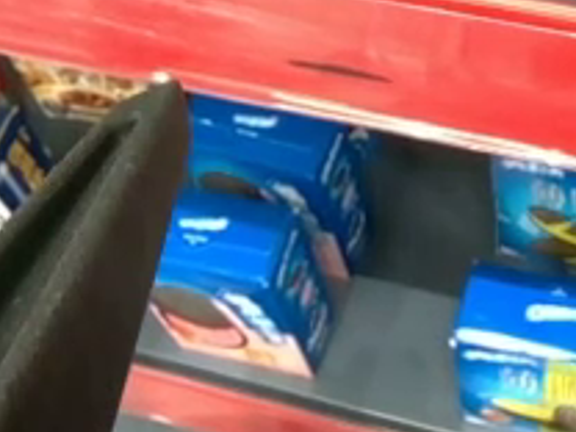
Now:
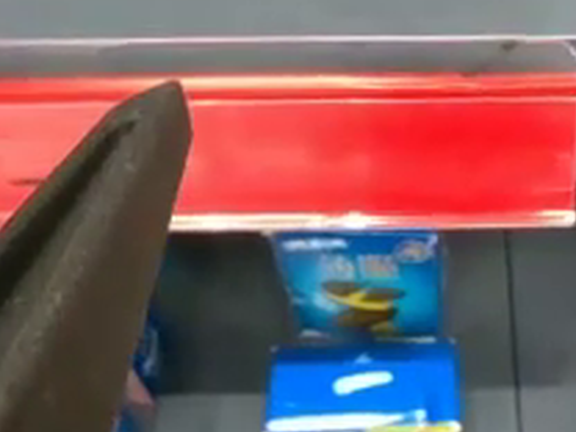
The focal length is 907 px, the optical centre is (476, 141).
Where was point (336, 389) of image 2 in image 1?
[527, 314]
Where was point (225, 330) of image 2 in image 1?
[427, 229]
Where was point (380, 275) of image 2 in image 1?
out of view
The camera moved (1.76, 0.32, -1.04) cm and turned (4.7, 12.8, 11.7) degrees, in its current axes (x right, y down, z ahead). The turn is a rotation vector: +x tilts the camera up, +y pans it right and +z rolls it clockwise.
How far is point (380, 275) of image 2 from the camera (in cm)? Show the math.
Same point in image 1: out of view, so can't triangulate
Estimated depth ~ 57.6 cm
